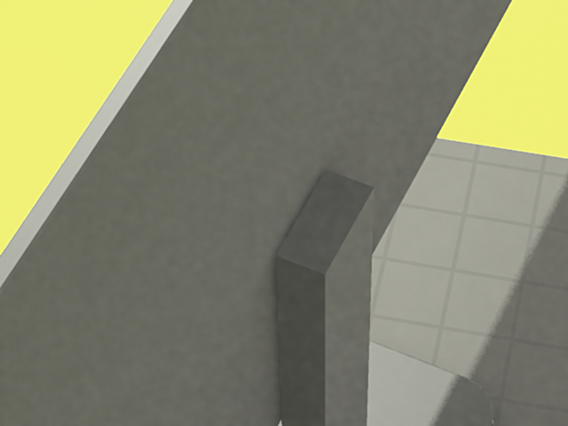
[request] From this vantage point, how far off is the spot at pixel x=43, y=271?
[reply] 0.71 metres
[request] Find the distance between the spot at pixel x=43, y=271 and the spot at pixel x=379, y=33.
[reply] 0.34 metres
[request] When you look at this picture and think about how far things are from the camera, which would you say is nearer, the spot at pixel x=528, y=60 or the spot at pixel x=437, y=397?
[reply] the spot at pixel x=437, y=397
